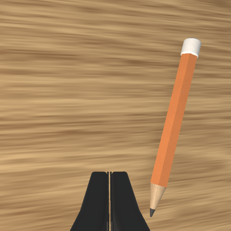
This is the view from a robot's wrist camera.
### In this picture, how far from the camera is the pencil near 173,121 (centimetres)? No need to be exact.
about 14 centimetres

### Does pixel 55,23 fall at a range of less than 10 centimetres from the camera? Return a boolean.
false

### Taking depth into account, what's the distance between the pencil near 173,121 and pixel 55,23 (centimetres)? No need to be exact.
about 9 centimetres

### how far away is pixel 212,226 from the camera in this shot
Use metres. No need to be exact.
about 0.16 metres

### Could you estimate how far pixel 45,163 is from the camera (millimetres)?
about 129 millimetres

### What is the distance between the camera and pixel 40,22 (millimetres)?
about 134 millimetres

